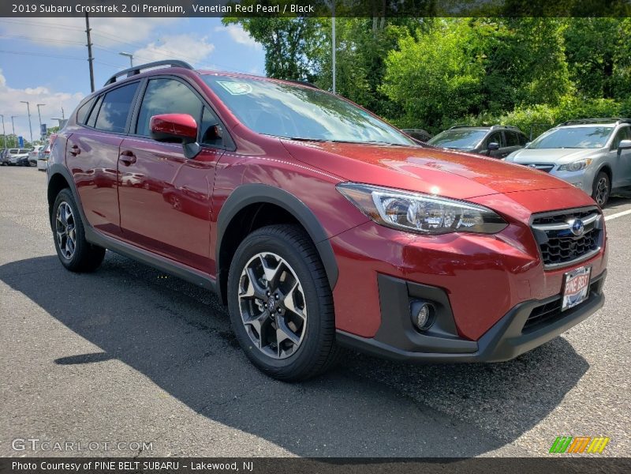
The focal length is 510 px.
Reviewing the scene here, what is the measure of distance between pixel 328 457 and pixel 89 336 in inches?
77.3

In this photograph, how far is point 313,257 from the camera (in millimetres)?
2463

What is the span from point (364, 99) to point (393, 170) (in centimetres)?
2692

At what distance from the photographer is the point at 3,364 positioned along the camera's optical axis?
9.52 feet

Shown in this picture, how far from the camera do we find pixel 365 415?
2.39m

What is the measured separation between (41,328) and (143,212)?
3.39 feet

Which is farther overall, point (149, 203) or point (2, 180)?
point (2, 180)

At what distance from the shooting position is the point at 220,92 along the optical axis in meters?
3.26

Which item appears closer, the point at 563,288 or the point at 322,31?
the point at 563,288

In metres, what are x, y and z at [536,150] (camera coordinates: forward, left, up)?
(9.21, -4.02, 1.57)

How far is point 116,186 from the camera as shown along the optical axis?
152 inches

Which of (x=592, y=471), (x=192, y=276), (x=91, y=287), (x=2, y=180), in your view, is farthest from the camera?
(x=2, y=180)

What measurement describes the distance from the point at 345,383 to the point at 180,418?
33.9 inches

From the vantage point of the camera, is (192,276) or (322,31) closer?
(192,276)

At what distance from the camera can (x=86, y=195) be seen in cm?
434

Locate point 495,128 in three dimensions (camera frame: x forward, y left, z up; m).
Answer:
(11.53, -4.09, 2.46)

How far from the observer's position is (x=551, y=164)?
836 cm

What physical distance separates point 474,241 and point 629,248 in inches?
186

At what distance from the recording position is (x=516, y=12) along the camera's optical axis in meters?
20.9

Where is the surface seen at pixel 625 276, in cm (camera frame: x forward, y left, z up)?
(468, -286, -37)

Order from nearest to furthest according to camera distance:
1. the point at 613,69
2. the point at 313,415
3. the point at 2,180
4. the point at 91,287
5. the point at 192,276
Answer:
the point at 313,415 → the point at 192,276 → the point at 91,287 → the point at 2,180 → the point at 613,69

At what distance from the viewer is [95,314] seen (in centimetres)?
372

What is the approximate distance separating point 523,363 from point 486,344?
0.94 m
